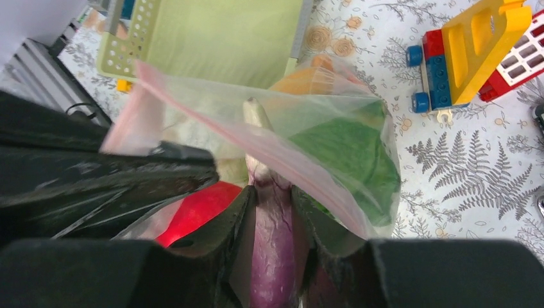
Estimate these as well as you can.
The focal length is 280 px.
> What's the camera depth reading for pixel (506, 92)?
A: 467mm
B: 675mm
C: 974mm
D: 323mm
D
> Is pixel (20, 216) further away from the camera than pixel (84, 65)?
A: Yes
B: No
B
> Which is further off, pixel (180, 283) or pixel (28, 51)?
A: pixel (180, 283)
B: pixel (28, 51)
B
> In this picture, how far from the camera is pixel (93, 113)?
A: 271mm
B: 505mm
B
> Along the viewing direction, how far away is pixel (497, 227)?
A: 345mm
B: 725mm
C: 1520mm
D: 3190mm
A
